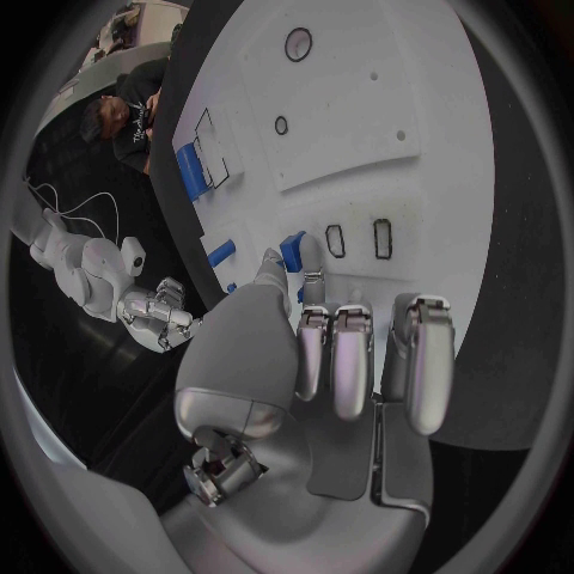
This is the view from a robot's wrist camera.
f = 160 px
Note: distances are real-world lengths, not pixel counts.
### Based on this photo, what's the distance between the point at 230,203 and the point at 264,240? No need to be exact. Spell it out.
Three inches.

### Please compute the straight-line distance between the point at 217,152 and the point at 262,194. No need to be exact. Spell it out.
Three inches.

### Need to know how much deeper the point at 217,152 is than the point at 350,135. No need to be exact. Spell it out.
Three inches.

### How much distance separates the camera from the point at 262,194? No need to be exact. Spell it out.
Six inches.

